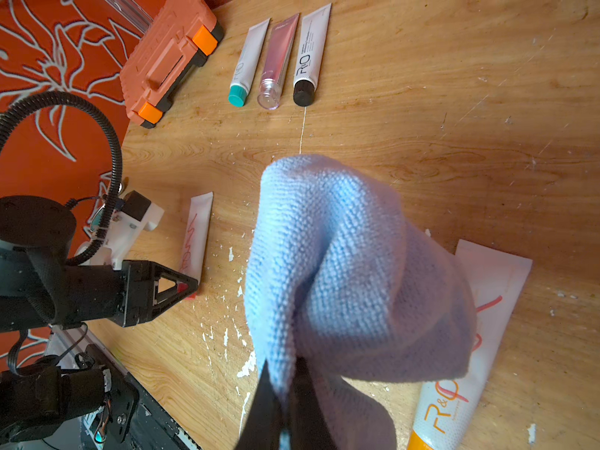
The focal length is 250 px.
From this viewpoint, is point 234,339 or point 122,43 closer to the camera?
point 234,339

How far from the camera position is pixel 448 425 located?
0.635 feet

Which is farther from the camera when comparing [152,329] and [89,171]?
[89,171]

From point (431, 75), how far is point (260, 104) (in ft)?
0.755

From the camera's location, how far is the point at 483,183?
0.788 ft

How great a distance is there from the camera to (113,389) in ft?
1.357

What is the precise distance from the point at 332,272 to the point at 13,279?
28.8 cm

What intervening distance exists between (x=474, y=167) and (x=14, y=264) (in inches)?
16.35

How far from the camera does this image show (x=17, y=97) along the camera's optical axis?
19.33 inches

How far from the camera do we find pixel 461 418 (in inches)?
7.63

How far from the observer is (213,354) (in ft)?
1.120

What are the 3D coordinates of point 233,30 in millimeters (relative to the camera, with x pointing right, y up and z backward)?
(-136, 366, -494)

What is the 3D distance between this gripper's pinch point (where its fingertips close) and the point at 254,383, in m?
0.248

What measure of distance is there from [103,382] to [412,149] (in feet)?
1.891

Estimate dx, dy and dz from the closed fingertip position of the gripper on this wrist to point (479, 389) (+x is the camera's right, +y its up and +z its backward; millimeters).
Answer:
(138, -66, -103)

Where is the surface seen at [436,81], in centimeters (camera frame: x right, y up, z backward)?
(14.8, 14.6, -28.1)

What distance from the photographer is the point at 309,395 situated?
0.070 meters

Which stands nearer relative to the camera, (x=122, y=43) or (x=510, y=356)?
(x=510, y=356)

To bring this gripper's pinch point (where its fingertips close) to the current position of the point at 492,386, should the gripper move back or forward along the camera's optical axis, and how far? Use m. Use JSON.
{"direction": "forward", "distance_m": 0.112}

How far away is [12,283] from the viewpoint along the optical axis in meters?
0.206

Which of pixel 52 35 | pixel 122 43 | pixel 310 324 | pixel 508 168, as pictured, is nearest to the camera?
pixel 310 324

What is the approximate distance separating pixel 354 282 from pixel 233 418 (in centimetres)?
31.9

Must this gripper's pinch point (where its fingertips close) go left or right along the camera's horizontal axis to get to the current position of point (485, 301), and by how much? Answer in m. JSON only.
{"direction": "right", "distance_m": 0.153}

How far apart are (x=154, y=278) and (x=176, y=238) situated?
0.486 ft

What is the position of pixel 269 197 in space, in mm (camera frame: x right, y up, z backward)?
(-11, 9, -89)

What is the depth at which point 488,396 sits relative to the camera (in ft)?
0.684

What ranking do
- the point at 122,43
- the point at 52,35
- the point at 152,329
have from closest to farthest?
the point at 152,329 → the point at 52,35 → the point at 122,43
